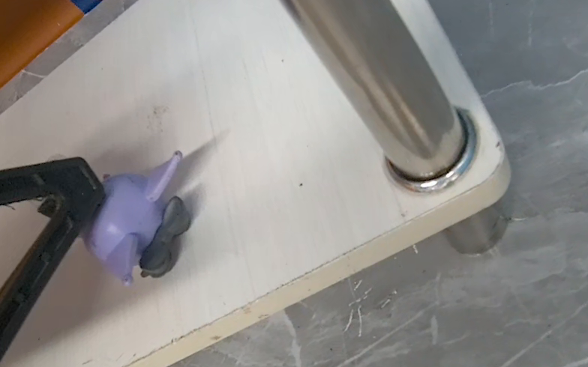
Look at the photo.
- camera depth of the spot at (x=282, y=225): 18.7cm
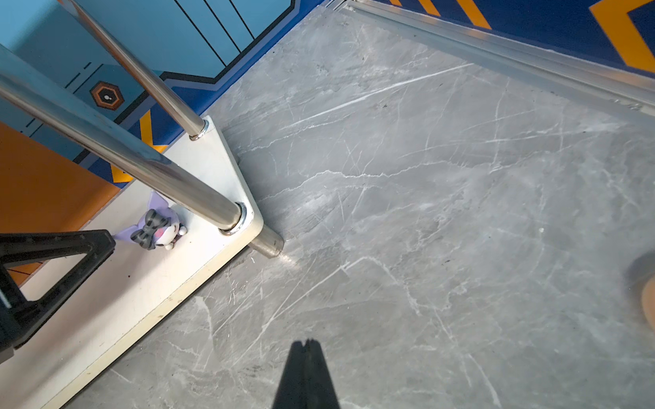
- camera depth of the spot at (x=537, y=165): 21.8cm
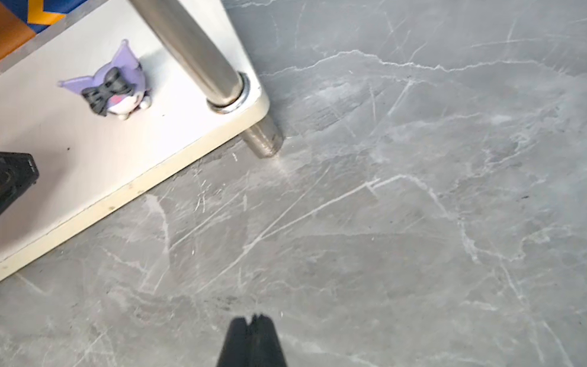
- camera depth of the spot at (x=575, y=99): 24.8cm
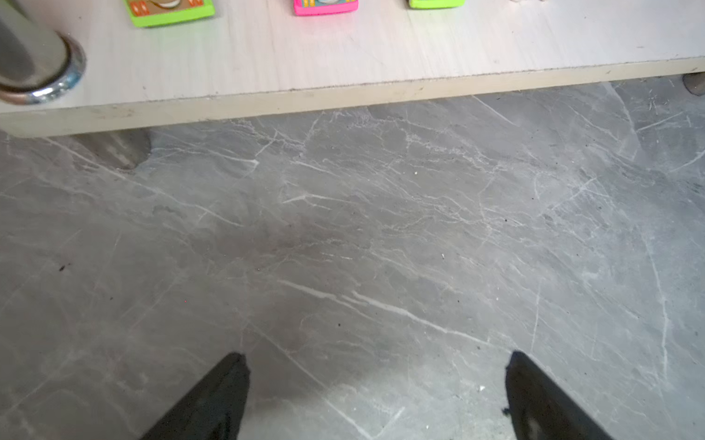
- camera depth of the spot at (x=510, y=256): 19.7cm
